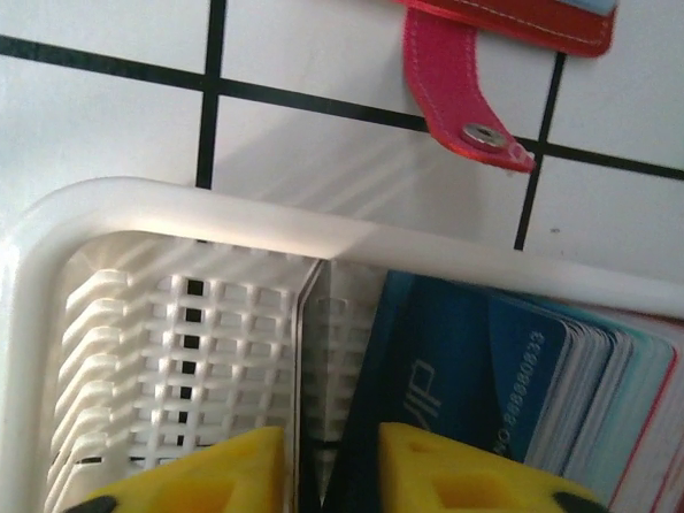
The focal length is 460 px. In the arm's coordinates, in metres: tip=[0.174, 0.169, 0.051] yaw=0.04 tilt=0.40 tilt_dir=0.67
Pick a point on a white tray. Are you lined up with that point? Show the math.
White tray: at (183, 214)
Going straight down, the gripper lands at: (284, 374)
Gap right in the picture: about -0.024 m
Gap up in the picture: about 0.049 m
Picture right, in the arm's axes = (cos(yaw), sin(yaw)) = (cos(0.04), sin(0.04)) = (0.999, 0.040)
Picture up, in the arm's axes = (-sin(yaw), cos(yaw)) = (-0.040, 0.999)
Move = gap right * picture right + gap up * picture up = -0.024 * (0.999, 0.040) + 0.049 * (-0.040, 0.999) = (-0.026, 0.048) m
Goal = tip + move = (0.174, 0.169) + (-0.026, 0.048) = (0.148, 0.217) m
Distance to move = sqrt((-0.026)^2 + 0.048^2) = 0.055 m
Lined up (within 0.02 m)? 0.055 >= 0.02, so no
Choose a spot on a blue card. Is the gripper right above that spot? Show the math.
Blue card: at (436, 368)
Going straight down, the gripper lands at: (284, 374)
Gap right in the picture: about 0.029 m
Gap up in the picture: about 0.010 m
Picture right, in the arm's axes = (cos(yaw), sin(yaw)) = (cos(0.04), sin(0.04)) = (0.999, 0.040)
Picture up, in the arm's axes = (-sin(yaw), cos(yaw)) = (-0.040, 0.999)
Move = gap right * picture right + gap up * picture up = 0.029 * (0.999, 0.040) + 0.010 * (-0.040, 0.999) = (0.029, 0.011) m
Goal = tip + move = (0.174, 0.169) + (0.029, 0.011) = (0.203, 0.180) m
Distance to move = sqrt(0.029^2 + 0.011^2) = 0.031 m
Lined up (within 0.02 m)? 0.031 >= 0.02, so no
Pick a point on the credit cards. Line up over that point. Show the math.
Credit cards: at (598, 404)
Going straight down, the gripper lands at: (284, 374)
Gap right in the picture: about 0.052 m
Gap up in the picture: about 0.008 m (measured in the arm's xy plane; from this camera angle, the point appears below the landing spot)
Picture right, in the arm's axes = (cos(yaw), sin(yaw)) = (cos(0.04), sin(0.04)) = (0.999, 0.040)
Picture up, in the arm's axes = (-sin(yaw), cos(yaw)) = (-0.040, 0.999)
Move = gap right * picture right + gap up * picture up = 0.052 * (0.999, 0.040) + 0.008 * (-0.040, 0.999) = (0.052, 0.010) m
Goal = tip + move = (0.174, 0.169) + (0.052, 0.010) = (0.226, 0.179) m
Distance to move = sqrt(0.052^2 + 0.010^2) = 0.053 m
Lined up before moving (within 0.02 m)? 0.053 >= 0.02, so no
